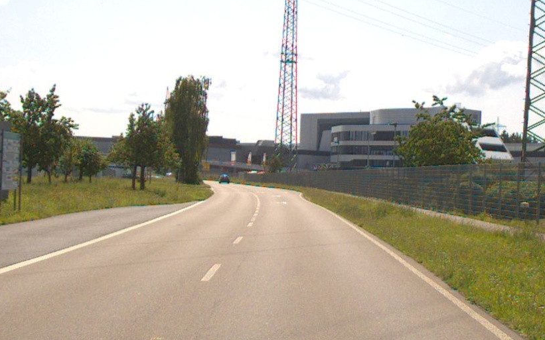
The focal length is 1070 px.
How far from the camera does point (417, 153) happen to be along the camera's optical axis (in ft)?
208

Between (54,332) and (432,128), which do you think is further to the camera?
(432,128)

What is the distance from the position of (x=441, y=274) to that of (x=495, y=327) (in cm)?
625

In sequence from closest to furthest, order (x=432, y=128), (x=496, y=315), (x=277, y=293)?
(x=496, y=315) → (x=277, y=293) → (x=432, y=128)

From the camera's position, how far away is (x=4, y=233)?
2736 cm

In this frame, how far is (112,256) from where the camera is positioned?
20.2 metres

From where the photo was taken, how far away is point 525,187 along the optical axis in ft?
117

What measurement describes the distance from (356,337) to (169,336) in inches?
70.7

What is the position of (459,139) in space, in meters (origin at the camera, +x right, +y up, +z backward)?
(10.74, 1.67, -61.25)

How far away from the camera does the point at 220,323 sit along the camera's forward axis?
11.1 metres

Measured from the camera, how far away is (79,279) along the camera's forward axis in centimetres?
1568

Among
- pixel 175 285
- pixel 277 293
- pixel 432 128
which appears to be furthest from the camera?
pixel 432 128

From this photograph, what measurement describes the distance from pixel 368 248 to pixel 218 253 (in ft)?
12.6

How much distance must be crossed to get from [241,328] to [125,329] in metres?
1.17

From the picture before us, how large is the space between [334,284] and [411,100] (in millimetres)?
47912

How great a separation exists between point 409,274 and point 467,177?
28211mm

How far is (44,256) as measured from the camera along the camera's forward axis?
19713 mm

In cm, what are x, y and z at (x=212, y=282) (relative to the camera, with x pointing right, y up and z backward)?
(-86, -155, -1561)

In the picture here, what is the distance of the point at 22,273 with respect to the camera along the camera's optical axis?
16.6 metres

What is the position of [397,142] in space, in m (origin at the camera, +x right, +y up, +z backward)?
(7.89, 1.61, -67.04)

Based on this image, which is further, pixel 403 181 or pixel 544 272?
pixel 403 181

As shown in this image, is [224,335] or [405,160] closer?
[224,335]

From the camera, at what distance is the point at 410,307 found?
12.7 m
